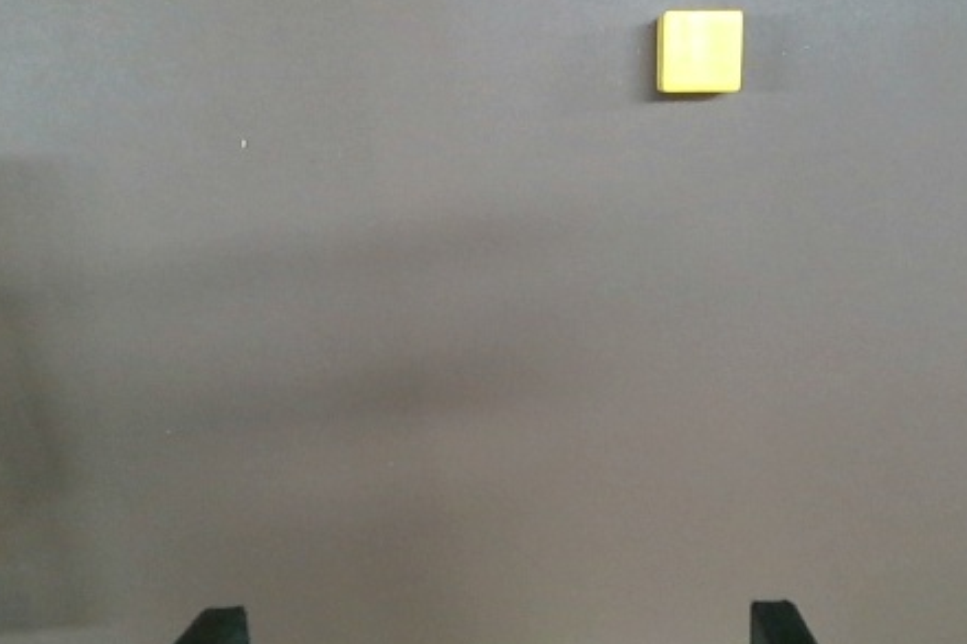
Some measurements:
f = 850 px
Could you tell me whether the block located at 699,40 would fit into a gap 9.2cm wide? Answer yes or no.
yes
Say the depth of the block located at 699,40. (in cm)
54.1
